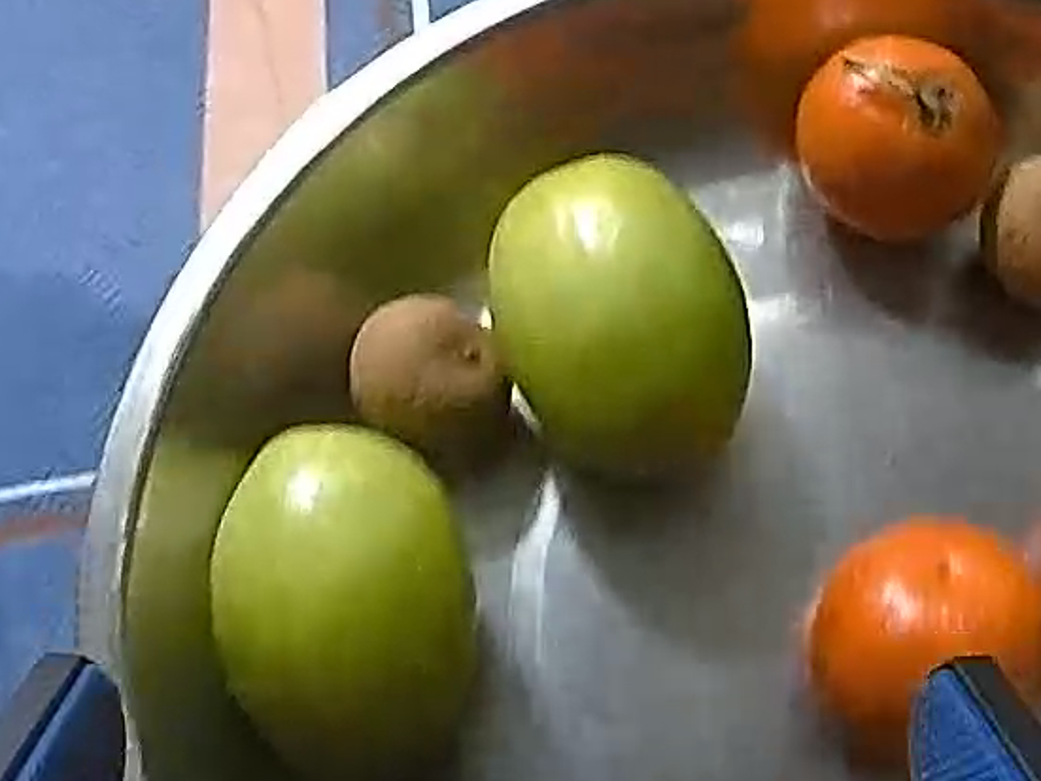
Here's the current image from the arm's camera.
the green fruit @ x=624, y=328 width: 3.7 centimetres
